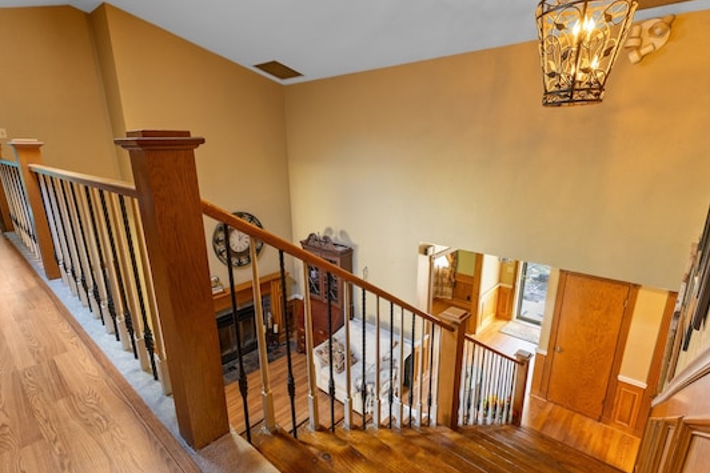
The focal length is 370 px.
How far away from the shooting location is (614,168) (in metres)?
3.45

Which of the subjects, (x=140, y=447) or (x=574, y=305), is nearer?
(x=140, y=447)

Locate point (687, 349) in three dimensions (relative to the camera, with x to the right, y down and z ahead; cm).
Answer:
(169, 58, 191)

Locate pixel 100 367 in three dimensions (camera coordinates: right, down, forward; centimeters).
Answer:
(-111, 57, 157)

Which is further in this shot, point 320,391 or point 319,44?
point 320,391

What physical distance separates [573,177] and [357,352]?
3639 mm

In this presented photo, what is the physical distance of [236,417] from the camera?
15.5 feet

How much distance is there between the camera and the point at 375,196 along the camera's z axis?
17.7 ft

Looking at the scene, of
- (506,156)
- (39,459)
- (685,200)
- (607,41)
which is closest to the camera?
(39,459)

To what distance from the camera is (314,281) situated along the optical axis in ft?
21.1

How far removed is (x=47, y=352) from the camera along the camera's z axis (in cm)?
165

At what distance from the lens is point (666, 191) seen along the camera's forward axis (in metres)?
3.24

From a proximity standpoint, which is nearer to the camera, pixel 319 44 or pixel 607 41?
pixel 607 41

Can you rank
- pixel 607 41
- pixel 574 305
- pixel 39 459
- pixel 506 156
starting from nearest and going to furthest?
1. pixel 39 459
2. pixel 607 41
3. pixel 506 156
4. pixel 574 305

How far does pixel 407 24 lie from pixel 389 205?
2206mm

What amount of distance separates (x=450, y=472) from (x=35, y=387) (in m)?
1.98

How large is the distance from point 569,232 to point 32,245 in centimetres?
483

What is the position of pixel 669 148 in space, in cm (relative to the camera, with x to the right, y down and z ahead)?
(260, -72, 319)

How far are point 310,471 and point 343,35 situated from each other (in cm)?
431

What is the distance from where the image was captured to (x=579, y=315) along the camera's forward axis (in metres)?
4.73

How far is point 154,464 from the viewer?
1.14 meters

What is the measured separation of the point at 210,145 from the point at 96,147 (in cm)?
145

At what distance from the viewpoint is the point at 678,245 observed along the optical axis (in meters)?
3.24
